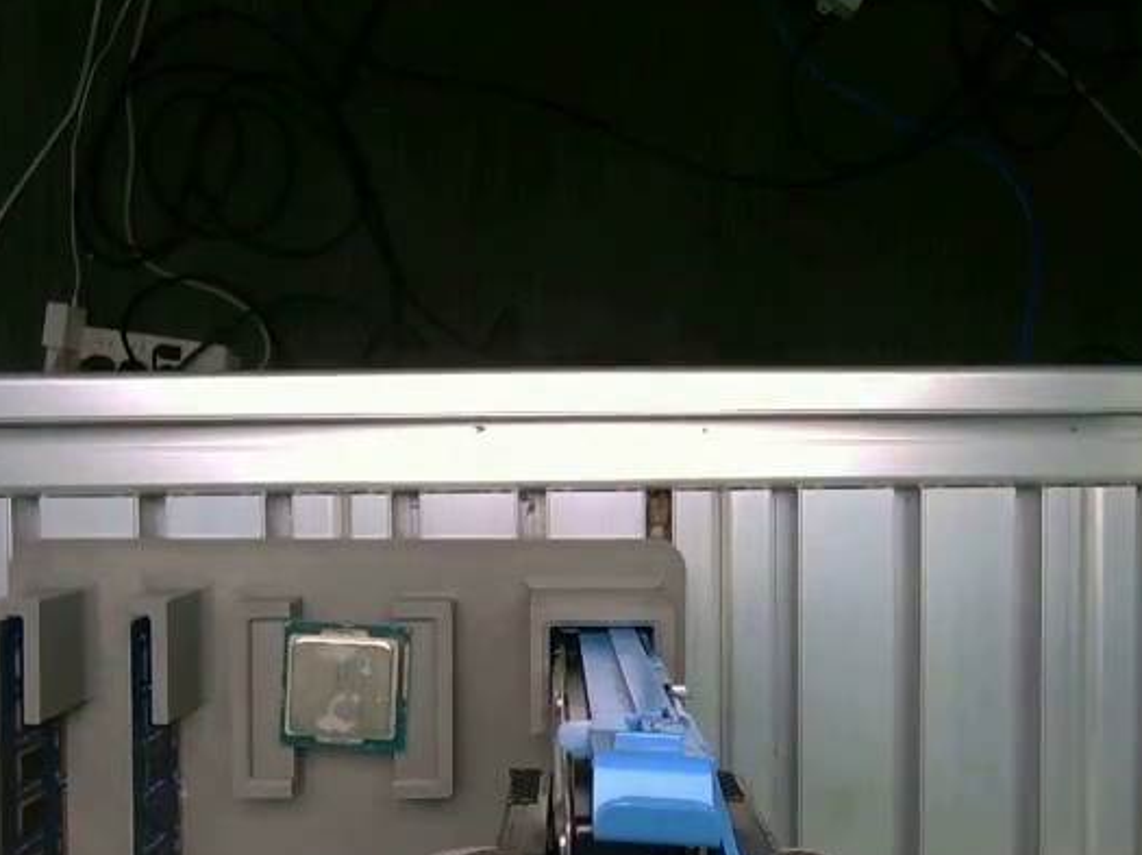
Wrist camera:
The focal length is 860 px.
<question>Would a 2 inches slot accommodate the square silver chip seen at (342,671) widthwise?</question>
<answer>Yep</answer>
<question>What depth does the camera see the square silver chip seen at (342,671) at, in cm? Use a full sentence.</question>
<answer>The depth of the square silver chip seen at (342,671) is 25.1 centimeters.</answer>
